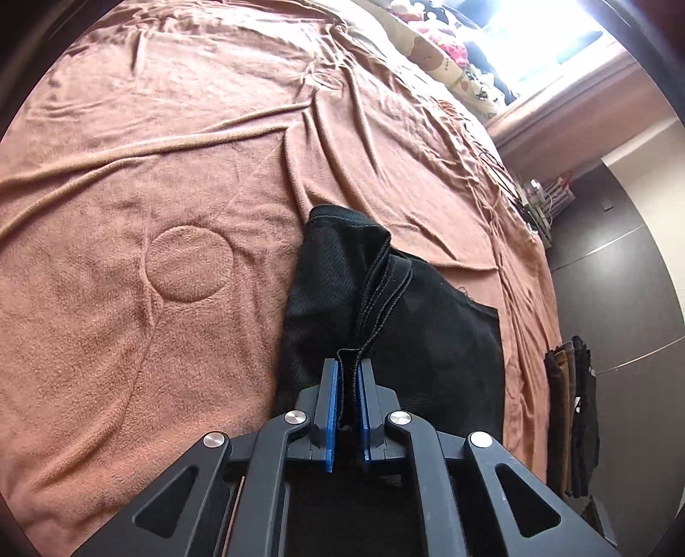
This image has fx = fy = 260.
Query: what depth is the point at <271, 254> at
Result: 6.6 inches
Query: What's the camera depth reading for the point at <124, 298>?
Result: 4.2 inches
Query: Which lies at a shorter distance from the camera: the point at <460, 147> or the point at <472, 240>?
Result: The point at <472, 240>
